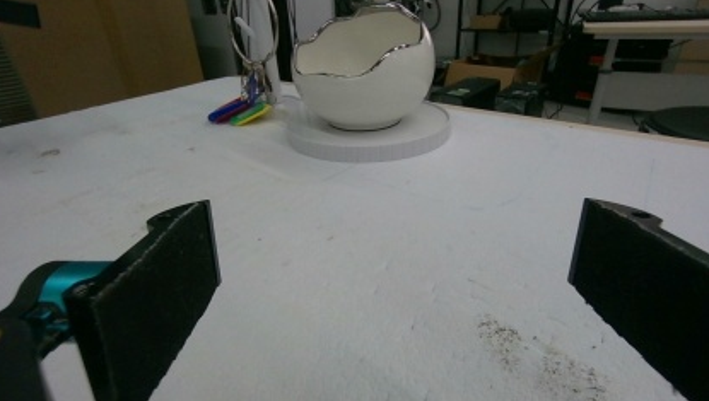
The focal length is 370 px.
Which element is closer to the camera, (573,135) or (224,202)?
(224,202)

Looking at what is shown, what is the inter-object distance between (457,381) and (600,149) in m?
0.271

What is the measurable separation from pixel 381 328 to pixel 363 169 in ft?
0.543

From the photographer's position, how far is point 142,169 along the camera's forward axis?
33.3 cm

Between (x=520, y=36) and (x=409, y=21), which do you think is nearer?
(x=409, y=21)

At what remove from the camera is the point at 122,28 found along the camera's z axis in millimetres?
1519

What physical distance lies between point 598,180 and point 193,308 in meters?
0.284

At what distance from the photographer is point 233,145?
0.376m

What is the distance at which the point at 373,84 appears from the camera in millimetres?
302

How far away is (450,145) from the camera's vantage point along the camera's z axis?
340 millimetres

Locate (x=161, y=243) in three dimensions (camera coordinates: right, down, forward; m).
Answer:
(-0.035, 0.008, 0.068)

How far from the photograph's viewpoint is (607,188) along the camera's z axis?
25.5 cm

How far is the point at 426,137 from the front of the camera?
1.075 ft

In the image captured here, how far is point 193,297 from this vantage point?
79 millimetres

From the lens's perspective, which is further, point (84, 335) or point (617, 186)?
point (617, 186)

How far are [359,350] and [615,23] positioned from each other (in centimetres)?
138.9

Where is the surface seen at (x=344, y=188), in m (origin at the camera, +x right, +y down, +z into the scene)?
(-0.008, -0.009, 0.279)
